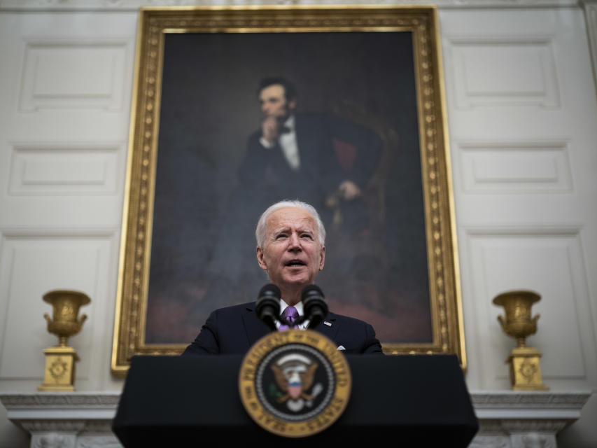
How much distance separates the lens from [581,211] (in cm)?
544

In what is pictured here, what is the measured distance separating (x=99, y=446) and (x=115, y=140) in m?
2.41

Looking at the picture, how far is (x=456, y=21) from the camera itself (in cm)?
615

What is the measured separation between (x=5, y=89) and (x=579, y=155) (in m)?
4.67

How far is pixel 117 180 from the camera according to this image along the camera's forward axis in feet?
18.1

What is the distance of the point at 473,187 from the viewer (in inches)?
218

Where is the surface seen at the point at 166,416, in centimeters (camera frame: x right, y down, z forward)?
(-29, 42, 154)

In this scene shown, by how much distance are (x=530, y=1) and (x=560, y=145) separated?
1433mm

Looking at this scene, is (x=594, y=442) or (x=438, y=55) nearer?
(x=594, y=442)

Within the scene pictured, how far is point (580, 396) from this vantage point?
175 inches

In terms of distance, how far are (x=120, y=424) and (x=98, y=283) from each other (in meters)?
3.82

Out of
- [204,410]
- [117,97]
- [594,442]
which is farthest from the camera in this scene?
[117,97]

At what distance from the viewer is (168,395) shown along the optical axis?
1.57m

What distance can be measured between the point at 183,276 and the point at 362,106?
199cm

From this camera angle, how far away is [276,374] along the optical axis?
1.54m

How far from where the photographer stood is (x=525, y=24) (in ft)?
20.0

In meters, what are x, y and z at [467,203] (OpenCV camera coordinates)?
(1.31, -0.16, 5.48)

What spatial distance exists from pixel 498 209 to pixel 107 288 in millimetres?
3003

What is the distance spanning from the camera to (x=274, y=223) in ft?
9.10

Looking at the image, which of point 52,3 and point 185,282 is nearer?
point 185,282

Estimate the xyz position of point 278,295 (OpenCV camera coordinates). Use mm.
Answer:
(-50, 183, 1805)

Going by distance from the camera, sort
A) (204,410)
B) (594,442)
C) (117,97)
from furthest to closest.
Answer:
(117,97)
(594,442)
(204,410)
